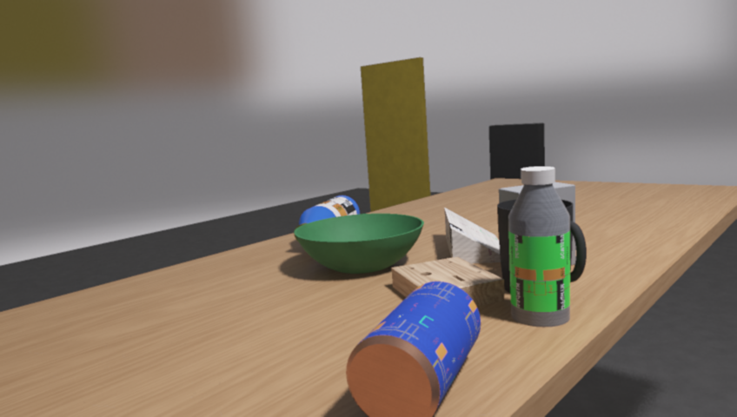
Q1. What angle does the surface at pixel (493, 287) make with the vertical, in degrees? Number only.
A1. 0

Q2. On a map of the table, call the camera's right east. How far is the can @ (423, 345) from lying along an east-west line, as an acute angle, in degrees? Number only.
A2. 65

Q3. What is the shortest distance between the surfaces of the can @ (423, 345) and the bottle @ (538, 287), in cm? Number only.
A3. 8.2

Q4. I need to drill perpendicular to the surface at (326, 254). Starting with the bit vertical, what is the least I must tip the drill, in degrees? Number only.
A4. 58

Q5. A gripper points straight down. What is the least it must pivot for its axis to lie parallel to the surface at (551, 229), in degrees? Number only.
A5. 0

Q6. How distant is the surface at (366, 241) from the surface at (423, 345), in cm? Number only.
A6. 31.6

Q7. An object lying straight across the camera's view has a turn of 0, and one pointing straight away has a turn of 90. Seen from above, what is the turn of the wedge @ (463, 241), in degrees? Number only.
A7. 85

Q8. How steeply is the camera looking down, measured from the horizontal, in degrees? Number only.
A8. 10

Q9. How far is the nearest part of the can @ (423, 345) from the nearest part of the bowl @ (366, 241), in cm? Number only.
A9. 19.6

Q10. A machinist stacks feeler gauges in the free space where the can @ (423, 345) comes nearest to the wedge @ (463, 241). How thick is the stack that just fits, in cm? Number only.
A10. 26.2

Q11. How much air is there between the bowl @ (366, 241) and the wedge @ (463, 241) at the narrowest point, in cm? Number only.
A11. 3.6

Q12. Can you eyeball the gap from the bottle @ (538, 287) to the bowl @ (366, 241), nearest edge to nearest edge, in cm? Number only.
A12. 17.0

